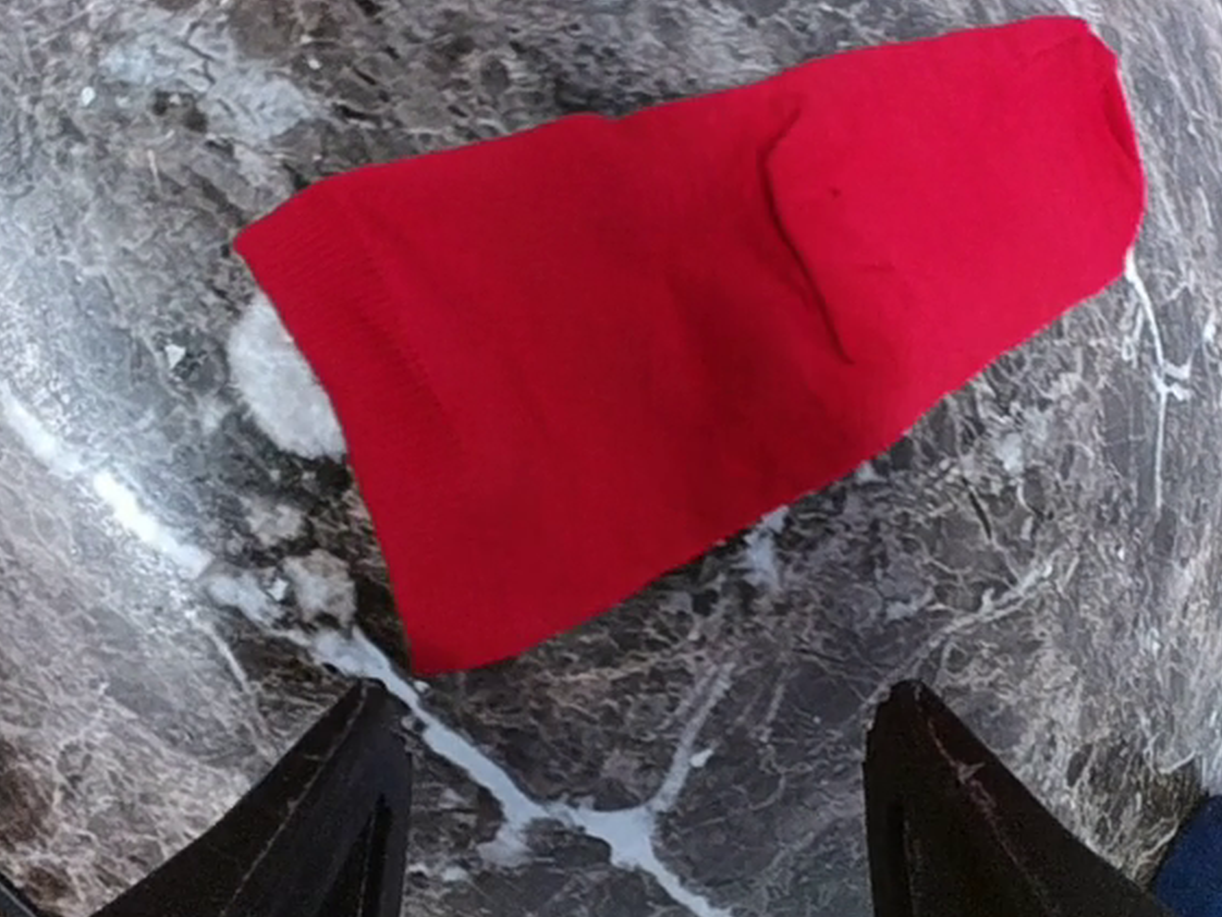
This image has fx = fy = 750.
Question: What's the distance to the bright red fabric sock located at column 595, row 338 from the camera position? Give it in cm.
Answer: The bright red fabric sock located at column 595, row 338 sits about 12.0cm away.

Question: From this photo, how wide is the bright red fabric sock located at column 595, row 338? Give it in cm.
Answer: Close to 7.6cm.

